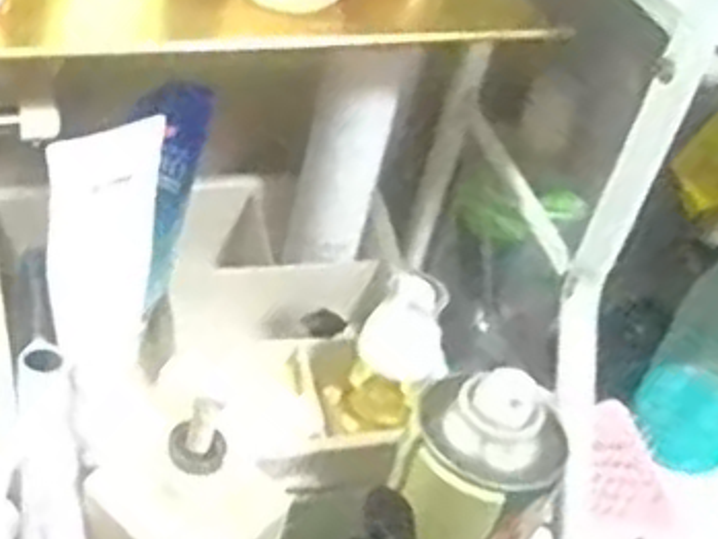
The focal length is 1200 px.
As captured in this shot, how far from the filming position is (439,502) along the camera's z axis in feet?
1.775

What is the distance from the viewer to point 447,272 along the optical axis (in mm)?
796

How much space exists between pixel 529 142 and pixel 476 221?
2.23 inches

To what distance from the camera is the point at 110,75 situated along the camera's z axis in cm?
64.5

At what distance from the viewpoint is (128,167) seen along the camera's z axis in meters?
0.552

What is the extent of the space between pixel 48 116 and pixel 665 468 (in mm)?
440

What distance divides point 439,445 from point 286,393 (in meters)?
0.122

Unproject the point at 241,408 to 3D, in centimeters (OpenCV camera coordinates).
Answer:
(-6.1, 7.1, 62.2)

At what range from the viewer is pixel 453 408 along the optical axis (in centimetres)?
54.1

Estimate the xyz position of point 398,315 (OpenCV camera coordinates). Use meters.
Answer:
(0.016, 0.022, 0.604)

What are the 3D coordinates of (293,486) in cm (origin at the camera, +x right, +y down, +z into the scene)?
(-3.6, 10.8, 61.9)

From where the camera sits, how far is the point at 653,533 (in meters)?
0.750

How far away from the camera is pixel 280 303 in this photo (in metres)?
0.699

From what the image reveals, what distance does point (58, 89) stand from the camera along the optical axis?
63.7 cm

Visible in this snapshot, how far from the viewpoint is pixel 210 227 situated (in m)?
0.709
